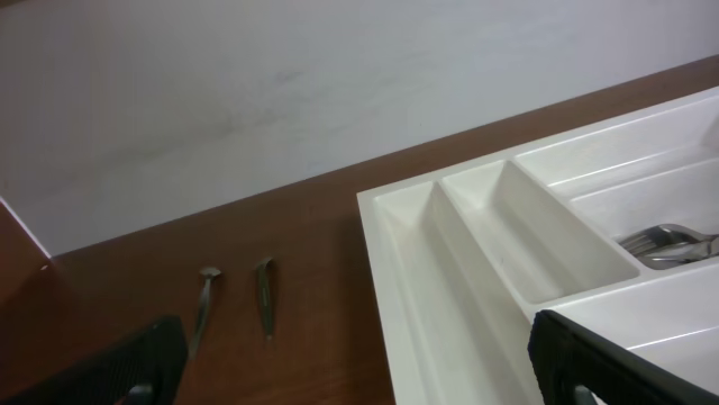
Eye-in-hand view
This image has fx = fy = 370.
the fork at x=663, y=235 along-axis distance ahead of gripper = 18.6 cm
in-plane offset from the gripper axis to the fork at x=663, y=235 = Right: 25.0 cm, down: 8.3 cm
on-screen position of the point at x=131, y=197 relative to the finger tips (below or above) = Above
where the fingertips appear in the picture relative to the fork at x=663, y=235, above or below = Below
